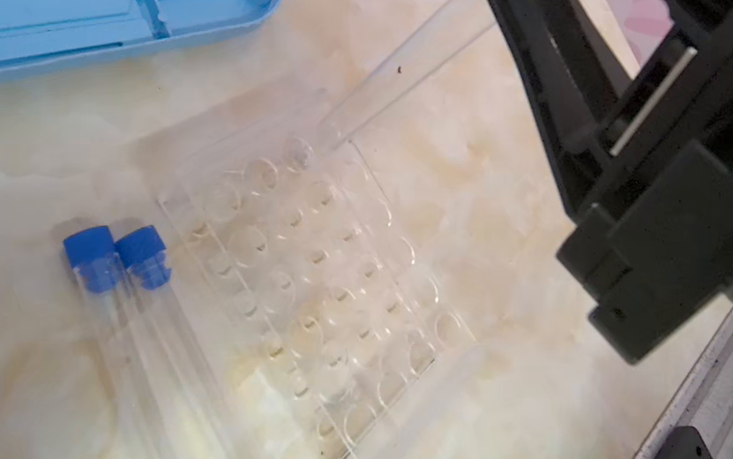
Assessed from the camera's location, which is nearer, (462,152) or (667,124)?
(667,124)

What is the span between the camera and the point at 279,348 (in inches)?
10.04

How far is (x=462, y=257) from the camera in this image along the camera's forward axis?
0.32 m

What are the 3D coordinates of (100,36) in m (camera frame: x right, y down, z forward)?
(-0.106, -0.073, 0.242)

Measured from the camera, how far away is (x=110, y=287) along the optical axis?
224 mm

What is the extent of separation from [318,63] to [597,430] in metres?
0.24

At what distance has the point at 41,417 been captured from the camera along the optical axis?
0.686ft

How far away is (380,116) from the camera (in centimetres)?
31.3

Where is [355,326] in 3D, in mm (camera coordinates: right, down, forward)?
(-4, 40, 275)

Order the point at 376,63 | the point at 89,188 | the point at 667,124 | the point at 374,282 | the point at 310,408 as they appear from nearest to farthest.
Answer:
1. the point at 667,124
2. the point at 89,188
3. the point at 310,408
4. the point at 374,282
5. the point at 376,63

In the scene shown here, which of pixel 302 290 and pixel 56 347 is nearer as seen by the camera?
pixel 56 347

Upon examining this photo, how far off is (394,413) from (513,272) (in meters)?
0.11

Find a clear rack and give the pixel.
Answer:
(316, 305)

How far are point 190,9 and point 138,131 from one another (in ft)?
0.20

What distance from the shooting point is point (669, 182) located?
10.5 centimetres

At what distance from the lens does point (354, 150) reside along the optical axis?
29.9 cm

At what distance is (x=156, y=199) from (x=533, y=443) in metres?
0.22

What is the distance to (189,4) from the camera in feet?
0.88
